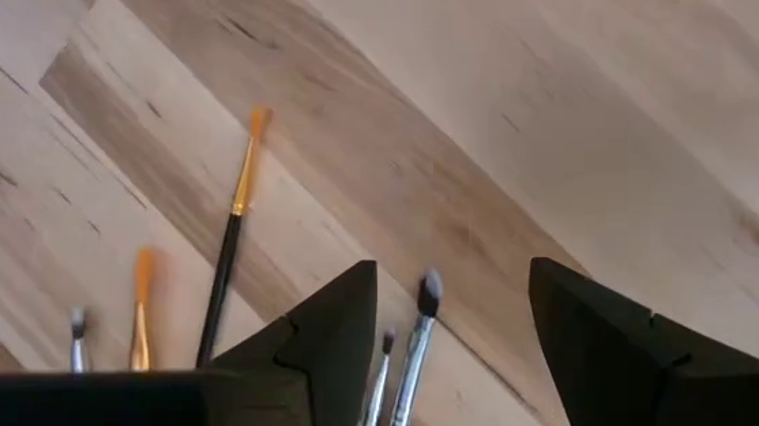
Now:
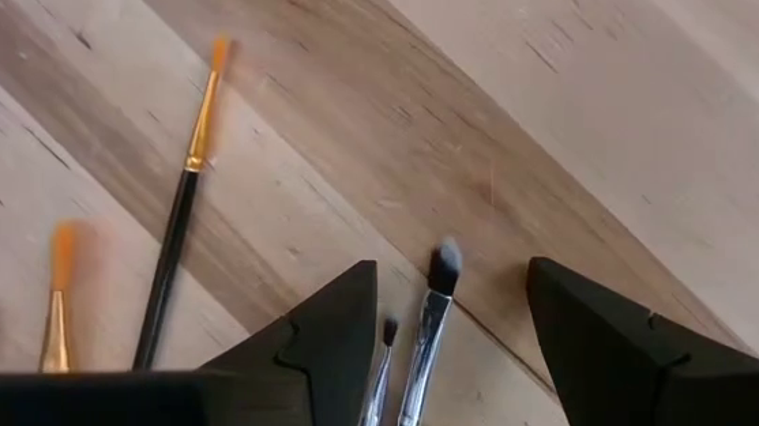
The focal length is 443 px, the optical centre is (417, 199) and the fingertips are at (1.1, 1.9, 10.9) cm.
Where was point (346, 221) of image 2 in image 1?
[353, 254]
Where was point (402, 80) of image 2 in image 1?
[398, 143]
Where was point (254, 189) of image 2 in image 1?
[282, 227]
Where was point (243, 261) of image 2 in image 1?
[276, 284]
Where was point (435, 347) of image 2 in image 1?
[422, 357]
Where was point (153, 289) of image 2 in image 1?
[210, 303]
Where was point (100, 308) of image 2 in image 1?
[172, 316]
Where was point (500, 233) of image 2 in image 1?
[475, 266]
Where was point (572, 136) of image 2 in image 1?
[536, 189]
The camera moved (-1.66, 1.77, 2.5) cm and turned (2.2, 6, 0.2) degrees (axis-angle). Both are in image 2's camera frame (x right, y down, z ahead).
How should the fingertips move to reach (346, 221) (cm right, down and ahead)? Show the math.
Match in image 1: (353, 254)
Lens distortion: small
With the camera's turn undone = (353, 254) rotated by (-2.2, -6, -0.2) degrees = (304, 273)
Shift in y = 273 - 221 = 52 px
Pixels from centre = 273 - 199 = 74 px
Depth = (focal length · move down - pixels from centre · move ahead) / shift = (443 · 1.77 - 74 · 2.5) / 52 = (784.11 - 185) / 52 = 599.11 / 52 = 11.5 cm
Right of the camera = (x - centre x) · depth / focal length = (346 - 417) · 11.5 / 443 = -1.8 cm
Down from the camera = (y - centre y) · depth / focal length = (221 - 199) · 11.5 / 443 = 0.6 cm
Offset = (right, down, depth) - fingertips = (-1.8, 0.6, 11.5) - (1.1, 1.9, 10.9) = (-2.9, -1.3, 0.6) cm
Would the fingertips close on that exact spot? maybe
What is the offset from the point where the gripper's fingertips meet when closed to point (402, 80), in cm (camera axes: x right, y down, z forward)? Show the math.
Match in image 1: (398, 143)
Lens distortion: small
With the camera's turn undone = (398, 143) rotated by (-2.2, -6, -0.2) degrees = (351, 160)
Shift in y = 160 - 80 = 80 px
Pixels from centre = 160 - 199 = -39 px
Depth = (focal length · move down - pixels from centre · move ahead) / shift = (443 · 1.77 - (-39) · 2.5) / 80 = (784.11 - (-97.5)) / 80 = 881.61 / 80 = 11.0 cm
Right of the camera = (x - centre x) · depth / focal length = (402 - 417) · 11.0 / 443 = -0.4 cm
Down from the camera = (y - centre y) · depth / focal length = (80 - 199) · 11.0 / 443 = -3.0 cm
Offset = (right, down, depth) - fingertips = (-0.4, -3.0, 11.0) - (1.1, 1.9, 10.9) = (-1.5, -4.9, 0.1) cm
Would the fingertips close on that exact spot? no
